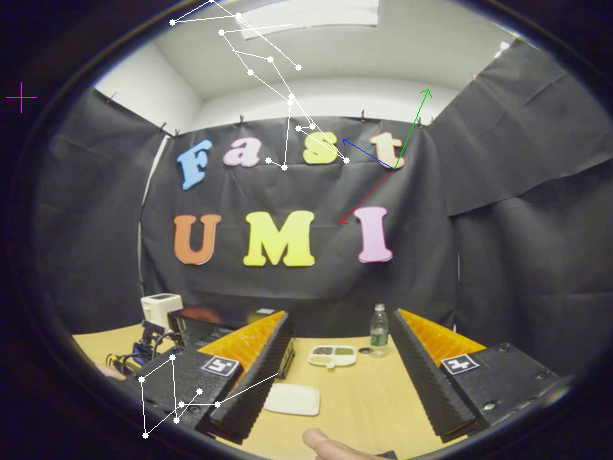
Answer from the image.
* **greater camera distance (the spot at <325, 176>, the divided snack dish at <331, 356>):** The spot at <325, 176>
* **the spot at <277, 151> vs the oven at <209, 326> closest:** The oven at <209, 326>
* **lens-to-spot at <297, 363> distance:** 0.56 metres
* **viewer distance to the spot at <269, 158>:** 1.16 metres
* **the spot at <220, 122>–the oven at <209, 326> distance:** 1.72 metres
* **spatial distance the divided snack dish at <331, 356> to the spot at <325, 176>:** 0.98 metres
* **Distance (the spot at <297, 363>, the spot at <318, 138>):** 1.32 metres
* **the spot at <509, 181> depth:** 0.49 metres
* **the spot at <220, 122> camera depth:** 1.43 metres
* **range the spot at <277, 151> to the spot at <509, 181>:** 1.24 metres
